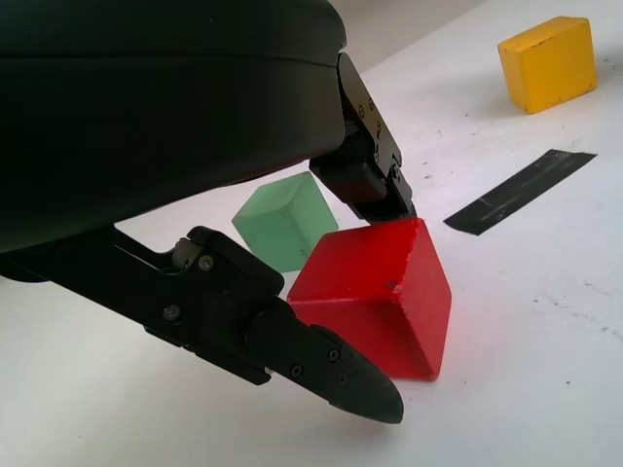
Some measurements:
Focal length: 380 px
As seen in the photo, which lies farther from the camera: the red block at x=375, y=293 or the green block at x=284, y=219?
The green block is the farther one.
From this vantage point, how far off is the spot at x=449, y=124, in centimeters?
Somewhere near 32.3 centimeters.
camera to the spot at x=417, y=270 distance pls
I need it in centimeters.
I'd estimate 13.4 centimeters.
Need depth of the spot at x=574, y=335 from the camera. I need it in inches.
Depth: 5.2 inches.
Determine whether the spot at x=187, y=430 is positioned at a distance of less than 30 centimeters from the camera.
Yes
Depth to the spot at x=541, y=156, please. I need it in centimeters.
Close to 22.7 centimeters.
